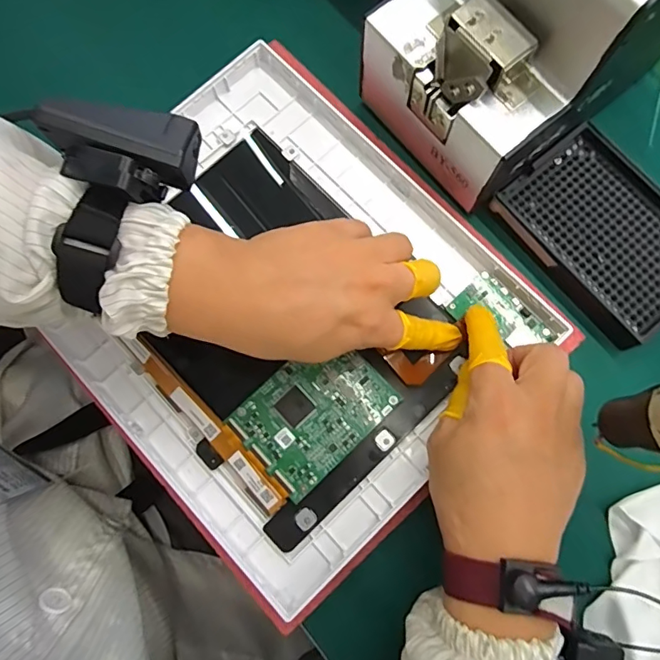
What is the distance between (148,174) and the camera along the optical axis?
0.23 meters

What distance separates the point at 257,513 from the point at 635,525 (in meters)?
0.24

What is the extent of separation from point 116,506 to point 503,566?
13.43 inches

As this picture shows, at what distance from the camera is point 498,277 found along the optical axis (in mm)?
330

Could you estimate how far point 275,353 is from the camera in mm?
261

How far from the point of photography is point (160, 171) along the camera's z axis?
23.3 centimetres

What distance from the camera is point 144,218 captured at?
0.23 meters

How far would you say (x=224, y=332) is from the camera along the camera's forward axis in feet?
0.82

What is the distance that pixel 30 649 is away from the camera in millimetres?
278

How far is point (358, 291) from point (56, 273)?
0.15 metres

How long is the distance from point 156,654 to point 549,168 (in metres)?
0.48

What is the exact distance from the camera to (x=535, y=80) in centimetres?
28.3

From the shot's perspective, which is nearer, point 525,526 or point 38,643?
point 525,526

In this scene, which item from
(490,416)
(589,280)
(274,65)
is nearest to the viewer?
(490,416)

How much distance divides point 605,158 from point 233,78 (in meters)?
0.28

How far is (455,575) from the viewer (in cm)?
24.7

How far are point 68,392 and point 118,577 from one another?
0.23m

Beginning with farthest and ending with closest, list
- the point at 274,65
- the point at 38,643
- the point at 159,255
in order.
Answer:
the point at 274,65
the point at 38,643
the point at 159,255

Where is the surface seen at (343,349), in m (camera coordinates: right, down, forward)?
(0.008, 0.011, 0.273)

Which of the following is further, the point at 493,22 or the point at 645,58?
the point at 645,58

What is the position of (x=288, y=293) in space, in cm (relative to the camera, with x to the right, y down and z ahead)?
(-2.1, -1.9, 25.0)

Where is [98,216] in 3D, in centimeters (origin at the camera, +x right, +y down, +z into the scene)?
(-10.6, -5.2, 22.4)

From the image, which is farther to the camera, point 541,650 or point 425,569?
point 425,569
